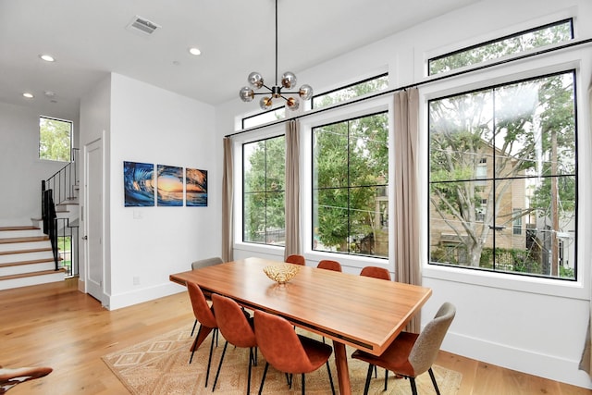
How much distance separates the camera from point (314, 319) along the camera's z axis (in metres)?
1.63

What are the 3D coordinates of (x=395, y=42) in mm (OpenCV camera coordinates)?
(1136, -1776, 3160)

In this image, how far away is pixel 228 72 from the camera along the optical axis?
406cm

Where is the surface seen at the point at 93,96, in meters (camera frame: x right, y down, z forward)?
(-3.26, -1.63, 4.46)

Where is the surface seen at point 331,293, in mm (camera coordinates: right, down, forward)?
(270, 729, 2096)

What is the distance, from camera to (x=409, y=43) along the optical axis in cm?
306

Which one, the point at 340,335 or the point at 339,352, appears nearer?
the point at 340,335

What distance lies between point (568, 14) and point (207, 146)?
5013 mm

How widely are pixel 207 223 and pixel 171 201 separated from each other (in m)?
0.85

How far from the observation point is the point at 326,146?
400cm

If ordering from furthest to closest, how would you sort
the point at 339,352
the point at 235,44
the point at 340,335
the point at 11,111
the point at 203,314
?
1. the point at 11,111
2. the point at 235,44
3. the point at 203,314
4. the point at 339,352
5. the point at 340,335

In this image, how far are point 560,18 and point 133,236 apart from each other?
5.51 meters

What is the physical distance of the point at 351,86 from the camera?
3686 millimetres

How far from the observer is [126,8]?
8.91 ft

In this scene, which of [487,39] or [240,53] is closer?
[487,39]

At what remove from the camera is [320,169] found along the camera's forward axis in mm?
4059

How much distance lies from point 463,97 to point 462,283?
191cm

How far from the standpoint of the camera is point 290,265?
2600 millimetres

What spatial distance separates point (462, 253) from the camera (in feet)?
9.50

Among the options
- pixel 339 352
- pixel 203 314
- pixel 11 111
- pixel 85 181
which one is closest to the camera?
pixel 339 352

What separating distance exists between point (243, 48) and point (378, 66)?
65.5 inches

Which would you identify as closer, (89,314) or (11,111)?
(89,314)

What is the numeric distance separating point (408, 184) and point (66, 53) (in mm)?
4439
